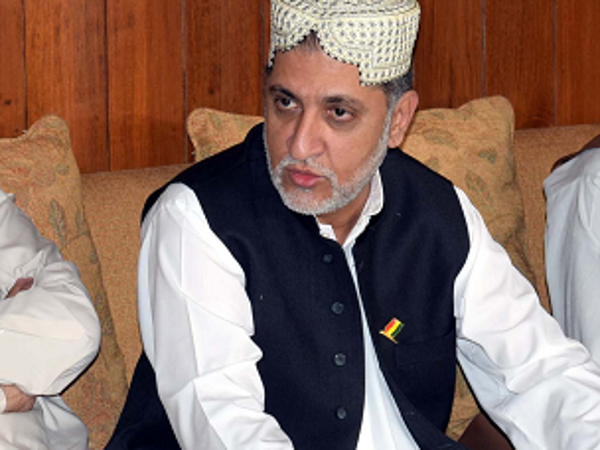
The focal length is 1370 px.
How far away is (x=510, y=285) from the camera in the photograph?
8.50 ft

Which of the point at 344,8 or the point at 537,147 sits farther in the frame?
the point at 537,147

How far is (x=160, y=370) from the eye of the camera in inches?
92.5

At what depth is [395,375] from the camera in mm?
2504

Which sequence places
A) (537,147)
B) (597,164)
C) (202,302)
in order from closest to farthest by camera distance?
(202,302) < (597,164) < (537,147)

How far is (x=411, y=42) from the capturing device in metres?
2.47

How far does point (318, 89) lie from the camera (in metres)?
2.39

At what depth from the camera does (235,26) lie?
336 cm

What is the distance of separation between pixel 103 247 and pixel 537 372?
99 cm

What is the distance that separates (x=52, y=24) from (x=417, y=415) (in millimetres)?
1304

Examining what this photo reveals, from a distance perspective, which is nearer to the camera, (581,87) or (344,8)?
(344,8)

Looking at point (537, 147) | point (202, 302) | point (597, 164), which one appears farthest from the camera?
point (537, 147)

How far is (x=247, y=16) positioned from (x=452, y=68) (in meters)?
0.61

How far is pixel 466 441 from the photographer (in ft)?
9.27

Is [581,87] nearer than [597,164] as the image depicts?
No

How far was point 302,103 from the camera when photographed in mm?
2401

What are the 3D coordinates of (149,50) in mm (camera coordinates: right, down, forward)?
(-357, -414, 3271)

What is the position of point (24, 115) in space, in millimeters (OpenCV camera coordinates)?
(-631, -251, 3167)

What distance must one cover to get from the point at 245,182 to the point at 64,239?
51 cm

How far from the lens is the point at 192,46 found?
130 inches

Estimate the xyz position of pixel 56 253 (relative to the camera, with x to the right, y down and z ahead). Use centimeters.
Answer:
(-46, 5, 260)

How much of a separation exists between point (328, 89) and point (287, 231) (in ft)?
0.86

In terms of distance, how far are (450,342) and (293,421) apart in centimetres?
36
